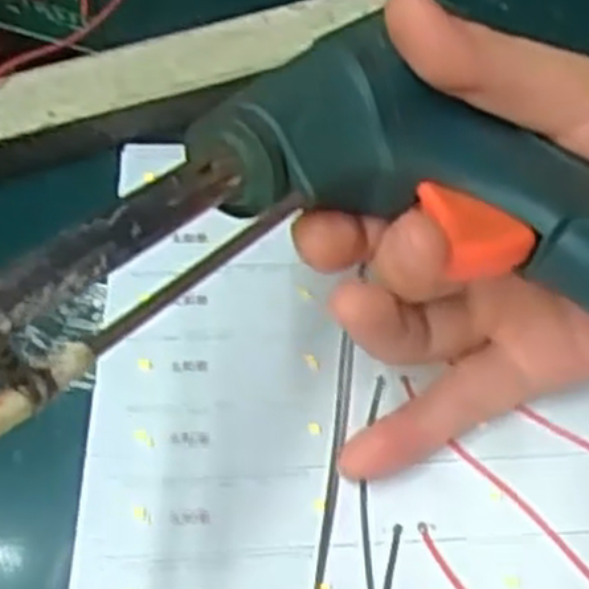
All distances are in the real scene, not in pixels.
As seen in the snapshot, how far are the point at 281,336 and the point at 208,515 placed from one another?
6.1 cm

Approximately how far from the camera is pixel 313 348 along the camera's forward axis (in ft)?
1.009

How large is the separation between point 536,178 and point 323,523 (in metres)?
0.107

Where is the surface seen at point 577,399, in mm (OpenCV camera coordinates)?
(82, 30, 293)

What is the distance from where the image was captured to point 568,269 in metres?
0.256

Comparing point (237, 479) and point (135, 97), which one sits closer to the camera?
point (237, 479)

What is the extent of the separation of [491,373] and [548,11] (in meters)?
0.171

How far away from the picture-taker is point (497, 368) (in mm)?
284

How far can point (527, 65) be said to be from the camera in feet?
0.868

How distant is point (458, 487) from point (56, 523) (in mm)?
109

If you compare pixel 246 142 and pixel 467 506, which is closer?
pixel 246 142

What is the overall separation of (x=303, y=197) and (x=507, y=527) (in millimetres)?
106

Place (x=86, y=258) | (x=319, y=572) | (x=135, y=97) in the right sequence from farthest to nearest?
(x=135, y=97), (x=319, y=572), (x=86, y=258)

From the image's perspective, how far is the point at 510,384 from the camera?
0.285 metres

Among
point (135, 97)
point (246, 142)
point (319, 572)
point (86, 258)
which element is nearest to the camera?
point (86, 258)

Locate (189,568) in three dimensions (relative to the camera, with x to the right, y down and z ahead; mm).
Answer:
(-27, 71, 268)

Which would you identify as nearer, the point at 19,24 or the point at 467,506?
the point at 467,506

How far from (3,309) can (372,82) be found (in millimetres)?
110

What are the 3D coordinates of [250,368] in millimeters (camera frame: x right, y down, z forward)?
(-13, 22, 304)

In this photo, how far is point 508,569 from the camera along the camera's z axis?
268mm

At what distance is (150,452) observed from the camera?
0.287 metres

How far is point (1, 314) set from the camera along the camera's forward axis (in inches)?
7.72

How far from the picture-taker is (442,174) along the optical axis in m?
0.255
